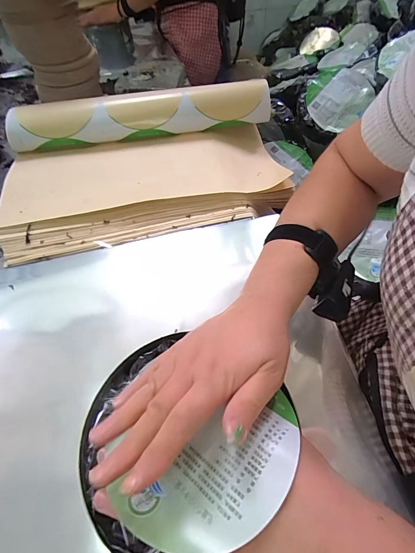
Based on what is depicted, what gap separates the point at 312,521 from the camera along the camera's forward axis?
0.744ft

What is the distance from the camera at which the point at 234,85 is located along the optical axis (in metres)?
0.589

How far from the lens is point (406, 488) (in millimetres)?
311

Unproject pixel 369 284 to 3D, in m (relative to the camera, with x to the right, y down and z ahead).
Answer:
(0.285, 0.009, 0.572)

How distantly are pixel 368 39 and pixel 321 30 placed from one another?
0.184 metres

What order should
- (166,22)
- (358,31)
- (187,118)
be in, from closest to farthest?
(187,118)
(166,22)
(358,31)

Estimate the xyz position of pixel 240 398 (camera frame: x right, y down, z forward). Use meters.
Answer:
(0.024, 0.086, 0.249)

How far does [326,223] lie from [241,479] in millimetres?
235

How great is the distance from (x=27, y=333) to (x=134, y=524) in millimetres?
277

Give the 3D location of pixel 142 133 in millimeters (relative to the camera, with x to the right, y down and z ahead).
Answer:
(-123, -274, 589)

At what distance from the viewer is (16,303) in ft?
1.452

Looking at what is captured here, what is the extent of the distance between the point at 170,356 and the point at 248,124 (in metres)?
0.514

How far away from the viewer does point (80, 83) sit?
67.4 centimetres

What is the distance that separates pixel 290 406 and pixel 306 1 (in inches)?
73.40

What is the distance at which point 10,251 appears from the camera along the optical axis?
493 mm

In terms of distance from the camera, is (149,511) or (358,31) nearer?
(149,511)

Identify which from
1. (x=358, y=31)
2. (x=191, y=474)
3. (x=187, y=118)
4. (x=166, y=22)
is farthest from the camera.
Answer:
(x=358, y=31)

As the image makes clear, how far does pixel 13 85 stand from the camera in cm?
80.0

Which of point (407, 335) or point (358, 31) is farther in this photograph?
point (358, 31)

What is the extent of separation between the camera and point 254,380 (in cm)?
25.8

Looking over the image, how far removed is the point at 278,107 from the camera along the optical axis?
2.541 ft

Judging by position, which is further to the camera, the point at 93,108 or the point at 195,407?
the point at 93,108

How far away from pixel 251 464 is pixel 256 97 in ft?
1.901
